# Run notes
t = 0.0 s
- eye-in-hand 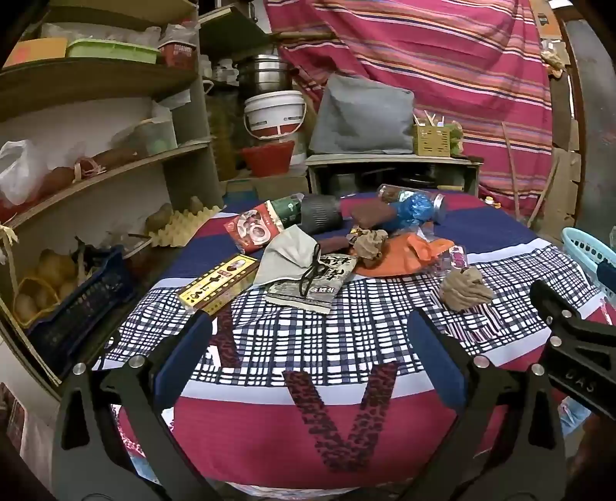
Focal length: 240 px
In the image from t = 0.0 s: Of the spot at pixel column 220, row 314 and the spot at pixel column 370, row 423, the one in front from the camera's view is the spot at pixel column 370, row 423.
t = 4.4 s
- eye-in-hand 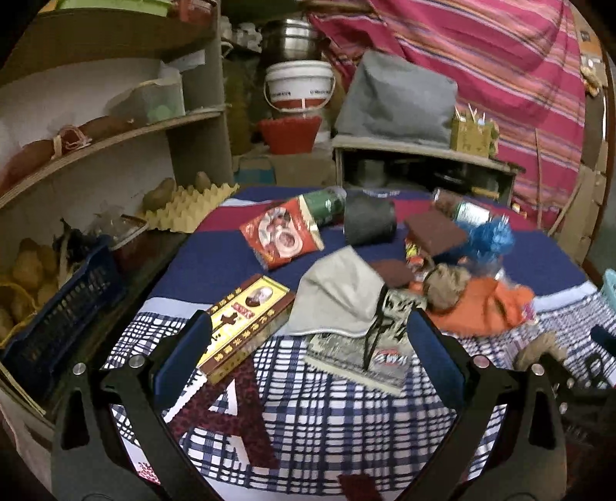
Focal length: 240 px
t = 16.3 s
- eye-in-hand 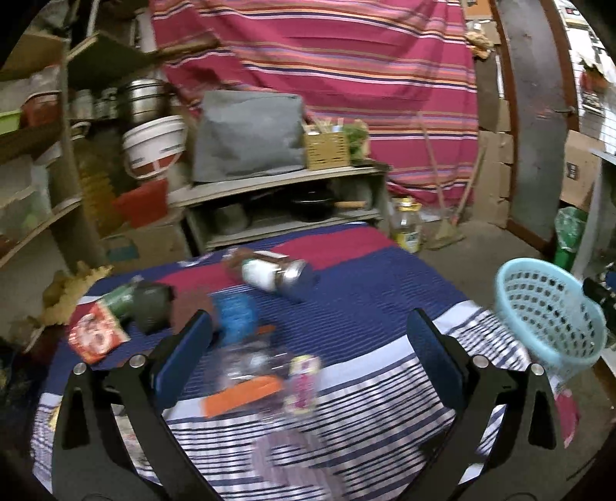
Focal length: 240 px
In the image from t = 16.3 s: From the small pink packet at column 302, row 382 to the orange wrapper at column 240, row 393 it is 6.5 cm.
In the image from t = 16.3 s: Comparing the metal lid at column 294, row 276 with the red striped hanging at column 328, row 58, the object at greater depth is the red striped hanging.
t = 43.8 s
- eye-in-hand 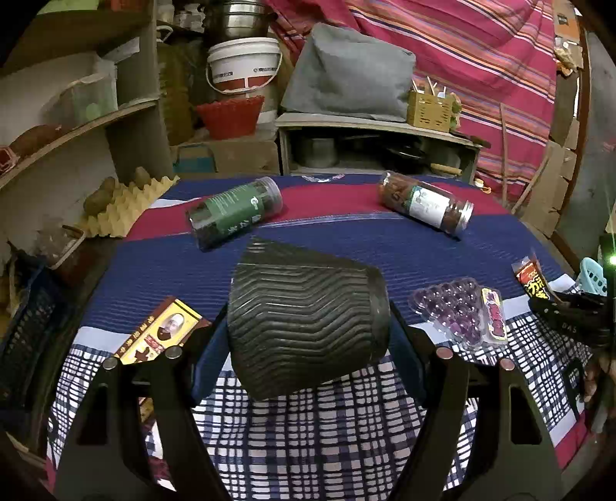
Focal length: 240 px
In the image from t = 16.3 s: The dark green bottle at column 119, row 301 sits 30.2 cm from the camera.
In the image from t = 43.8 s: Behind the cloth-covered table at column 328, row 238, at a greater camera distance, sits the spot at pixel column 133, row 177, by 33.5 cm.
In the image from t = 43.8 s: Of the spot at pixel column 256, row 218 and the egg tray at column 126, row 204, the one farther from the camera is the egg tray at column 126, row 204.
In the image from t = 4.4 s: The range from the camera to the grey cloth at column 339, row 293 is 20.9 cm.
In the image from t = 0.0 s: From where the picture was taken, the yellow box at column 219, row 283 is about 29.4 cm away.
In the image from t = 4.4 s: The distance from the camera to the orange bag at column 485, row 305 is 18.1 cm.
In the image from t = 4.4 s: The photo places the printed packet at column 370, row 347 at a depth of 18.0 cm.
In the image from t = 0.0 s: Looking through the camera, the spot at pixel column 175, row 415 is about 14.3 cm away.
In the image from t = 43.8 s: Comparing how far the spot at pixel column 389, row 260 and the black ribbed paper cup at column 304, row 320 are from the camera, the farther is the spot at pixel column 389, row 260.
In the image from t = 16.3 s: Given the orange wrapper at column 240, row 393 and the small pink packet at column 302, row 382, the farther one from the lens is the small pink packet.
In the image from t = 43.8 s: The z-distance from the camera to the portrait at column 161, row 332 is 17.2 cm.
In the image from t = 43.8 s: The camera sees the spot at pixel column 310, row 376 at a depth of 9.6 cm.
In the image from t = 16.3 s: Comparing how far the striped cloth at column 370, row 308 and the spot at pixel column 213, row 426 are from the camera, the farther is the striped cloth at column 370, row 308.
